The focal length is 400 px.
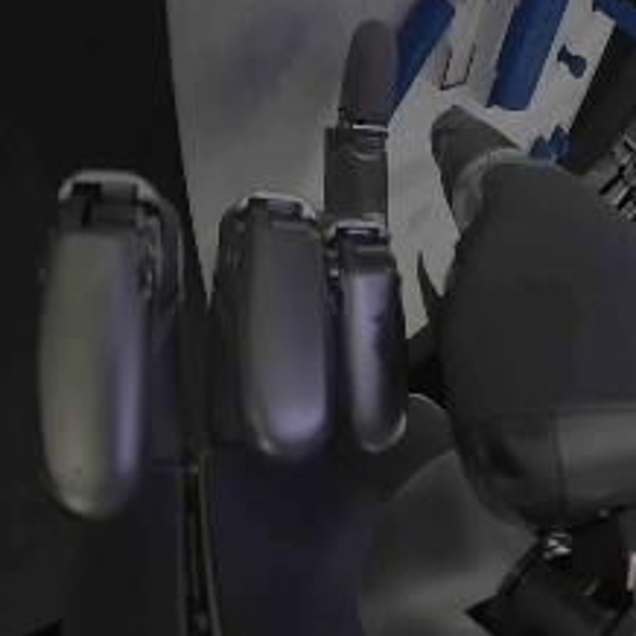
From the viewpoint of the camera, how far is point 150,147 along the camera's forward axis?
0.408ft

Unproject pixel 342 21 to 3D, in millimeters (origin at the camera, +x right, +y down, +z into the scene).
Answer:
(7, -86, 125)

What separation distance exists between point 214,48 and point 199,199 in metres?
0.050

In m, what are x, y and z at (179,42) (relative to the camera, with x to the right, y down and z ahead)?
(-0.045, -0.063, 0.103)

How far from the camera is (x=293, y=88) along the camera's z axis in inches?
5.34

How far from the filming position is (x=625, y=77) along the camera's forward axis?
36.7 centimetres

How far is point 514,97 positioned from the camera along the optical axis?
0.170 m

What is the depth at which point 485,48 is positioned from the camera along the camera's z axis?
0.155 metres

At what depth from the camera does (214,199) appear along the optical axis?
15.2cm

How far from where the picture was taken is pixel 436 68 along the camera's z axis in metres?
0.159

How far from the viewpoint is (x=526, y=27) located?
0.141 metres

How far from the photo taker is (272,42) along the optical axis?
0.118 meters

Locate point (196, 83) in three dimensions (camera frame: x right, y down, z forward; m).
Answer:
(-0.042, -0.058, 0.115)

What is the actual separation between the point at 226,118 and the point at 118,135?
0.124ft
